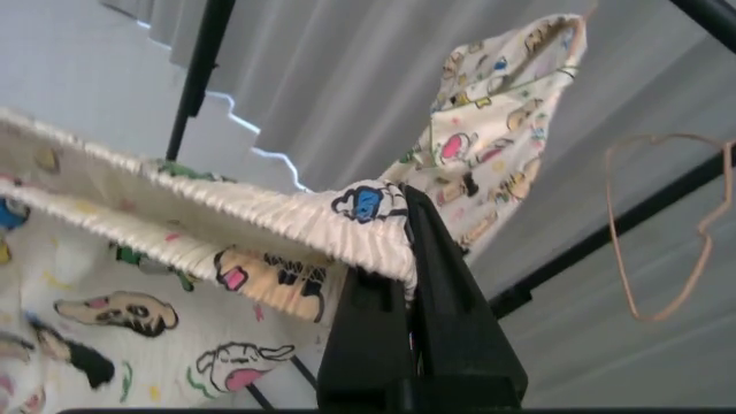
Estimate how far point x=168, y=44 lies from point x=148, y=131 in the physical scene. Answer in cm. Use a full sentence. The segment joining point x=148, y=131 and point x=168, y=44 has a length of 53.7 cm.
Estimate how far point x=620, y=357 lies from point x=680, y=59 in the physical scene. Answer in cm. Use a full sentence. The segment joining point x=680, y=59 and point x=620, y=357 has a length of 81.7 cm.
Estimate how far point x=158, y=46 lies from point x=666, y=334 in the physical scene. Answer in cm. Use a full sentence. The segment joining point x=666, y=334 and point x=158, y=46 has a length of 208.5 cm.
Estimate the distance between the camera and point x=168, y=44. Answer in cm. Use a full sentence. From the look of it, point x=168, y=44 is 160.7 cm from the camera.
Is it the case that point x=158, y=46 is closer to the camera than point x=666, y=334? no
What is the depth value of point x=629, y=382? Answer in cm. Tell me briefly. The z-distance from the camera to point x=629, y=382 is 109.1 cm.
Identify whichever of point x=148, y=131 and point x=620, y=357 lies farther from the camera. Use a full sentence. Between point x=148, y=131 and point x=620, y=357, the one lying at greater depth is point x=148, y=131.
Say the depth of point x=680, y=59. Answer in cm. Use a full sentence. Relative to the camera, point x=680, y=59 sits at a depth of 77.4 cm.
